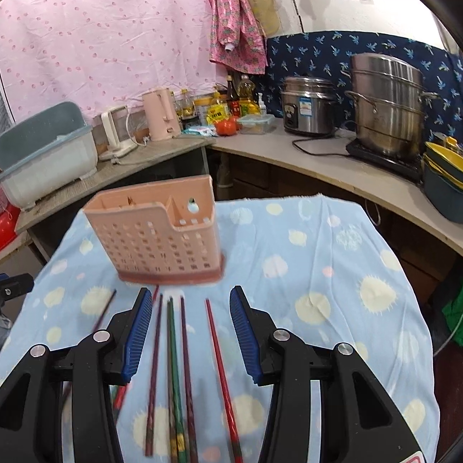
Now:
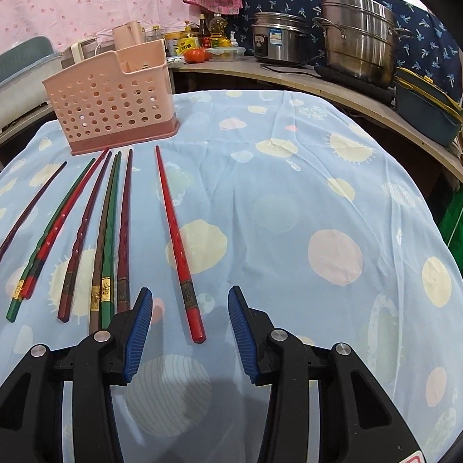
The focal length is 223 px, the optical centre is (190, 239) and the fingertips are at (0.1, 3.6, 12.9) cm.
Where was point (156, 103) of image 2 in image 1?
[205, 254]
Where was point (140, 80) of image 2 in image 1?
[189, 235]
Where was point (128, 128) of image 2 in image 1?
[177, 273]
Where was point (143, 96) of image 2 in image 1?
[193, 249]
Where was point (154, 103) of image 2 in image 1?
[203, 255]
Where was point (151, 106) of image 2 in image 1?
[200, 256]
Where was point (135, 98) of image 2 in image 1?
[184, 250]
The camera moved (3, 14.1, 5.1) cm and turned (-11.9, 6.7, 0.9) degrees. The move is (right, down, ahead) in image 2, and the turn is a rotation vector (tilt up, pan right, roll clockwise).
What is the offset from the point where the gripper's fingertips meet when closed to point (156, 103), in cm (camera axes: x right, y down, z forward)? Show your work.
In image 1: (205, 254)
Lens distortion: too large to triangulate
Estimated depth ≈ 25.6 cm
Right of the camera ≈ -4.7 cm
Down from the camera ≈ -18.3 cm
From the fingertips = (right, down, depth) - fingertips = (-4.7, -18.3, 25.6) - (0.1, 3.6, 12.9) = (-4.8, -21.9, 12.7) cm
Between the fingers? no
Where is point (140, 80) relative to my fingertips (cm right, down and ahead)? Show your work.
In image 1: (189, 235)
Lens distortion: too large to triangulate
Estimated depth ≈ 22.6 cm
Right of the camera ≈ -6.5 cm
Down from the camera ≈ -20.4 cm
From the fingertips = (right, down, depth) - fingertips = (-6.5, -20.4, 22.6) - (0.1, 3.6, 12.9) = (-6.6, -24.0, 9.7) cm
Between the fingers? no
